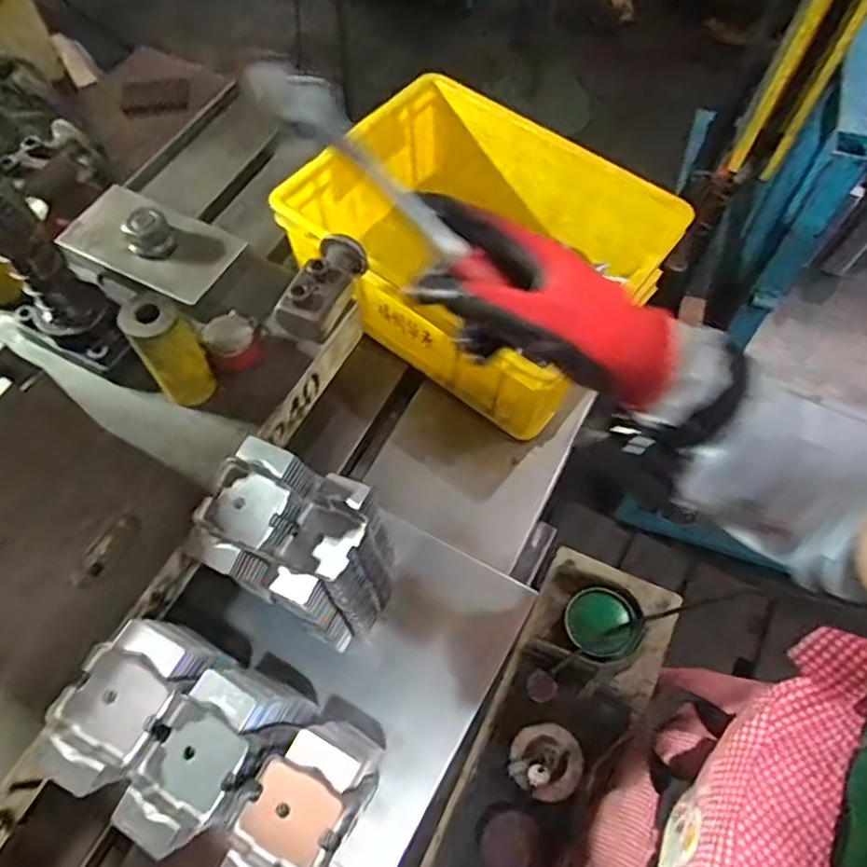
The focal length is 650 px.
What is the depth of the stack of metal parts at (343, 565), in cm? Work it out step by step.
Edges: (303, 503), (391, 593)
True span ≈ 9.9 cm
Apparent span = √((391 - 303)² + (593 - 503)²) = 126 px
Depth = focal length × true span / apparent span = 650 × 9.9 / 126 = 51.1 cm
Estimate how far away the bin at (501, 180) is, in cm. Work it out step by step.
Edges: (270, 193), (563, 400)
True span ≈ 37.0 cm
Apparent span = √((563 - 270)² + (400 - 193)²) = 359 px
Depth = focal length × true span / apparent span = 650 × 37.0 / 359 = 67.0 cm
